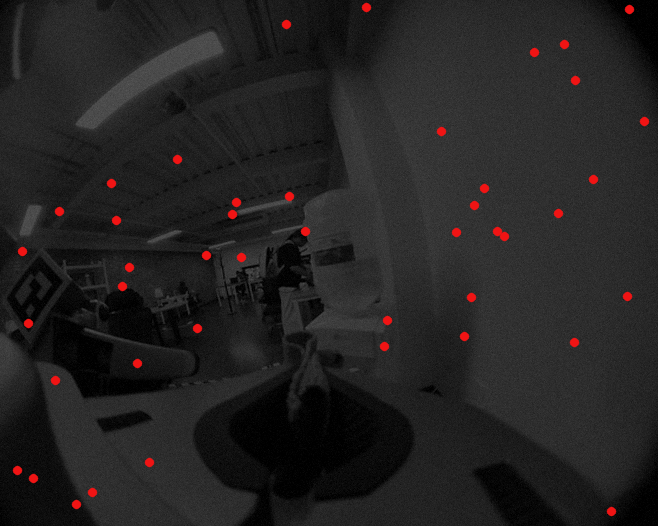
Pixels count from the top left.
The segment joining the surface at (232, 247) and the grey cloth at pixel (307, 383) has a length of 4.67 meters.
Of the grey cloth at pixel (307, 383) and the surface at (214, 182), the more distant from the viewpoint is the surface at (214, 182).
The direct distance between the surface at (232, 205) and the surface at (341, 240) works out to 4.22 meters.
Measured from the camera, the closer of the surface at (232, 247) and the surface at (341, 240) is the surface at (341, 240).
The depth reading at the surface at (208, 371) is 1.66 meters.
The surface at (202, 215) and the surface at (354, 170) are 4.13 meters apart.
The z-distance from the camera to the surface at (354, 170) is 1.27 meters.
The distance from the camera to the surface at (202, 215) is 3.72 meters.
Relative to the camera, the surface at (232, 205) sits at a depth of 3.84 meters.
